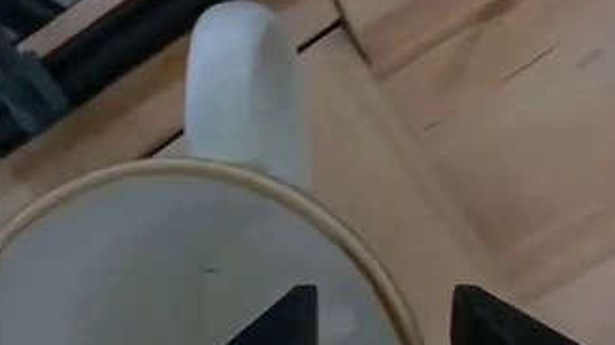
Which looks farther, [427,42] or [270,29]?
[427,42]

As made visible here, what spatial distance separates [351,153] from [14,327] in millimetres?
129

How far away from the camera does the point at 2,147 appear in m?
0.287

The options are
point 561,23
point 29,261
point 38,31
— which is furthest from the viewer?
point 38,31

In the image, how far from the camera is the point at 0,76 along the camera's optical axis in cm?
25.7

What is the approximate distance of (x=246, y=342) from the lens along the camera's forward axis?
0.080 m

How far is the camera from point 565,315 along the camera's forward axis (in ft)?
0.810

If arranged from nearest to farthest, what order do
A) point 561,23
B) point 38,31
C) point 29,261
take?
point 29,261 < point 561,23 < point 38,31

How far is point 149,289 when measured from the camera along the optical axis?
13.0 centimetres

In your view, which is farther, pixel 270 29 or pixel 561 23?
pixel 561 23

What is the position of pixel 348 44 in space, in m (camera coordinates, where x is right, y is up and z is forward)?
(0.015, 0.046, 0.222)

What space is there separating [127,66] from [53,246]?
0.174 metres

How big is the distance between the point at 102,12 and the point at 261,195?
18.9 cm

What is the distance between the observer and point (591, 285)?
0.246 metres

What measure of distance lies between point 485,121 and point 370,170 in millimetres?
69

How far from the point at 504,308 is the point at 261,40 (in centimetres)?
7.2

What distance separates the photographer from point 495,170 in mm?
255

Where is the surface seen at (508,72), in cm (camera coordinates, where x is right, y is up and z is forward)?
(8.5, 4.2, 25.6)

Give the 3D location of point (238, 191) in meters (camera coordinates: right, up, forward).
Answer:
(-0.012, -0.004, 0.113)

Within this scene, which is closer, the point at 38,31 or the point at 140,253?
the point at 140,253

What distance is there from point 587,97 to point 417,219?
0.320 ft

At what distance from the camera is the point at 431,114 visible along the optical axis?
0.857 ft

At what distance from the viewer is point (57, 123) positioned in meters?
0.290
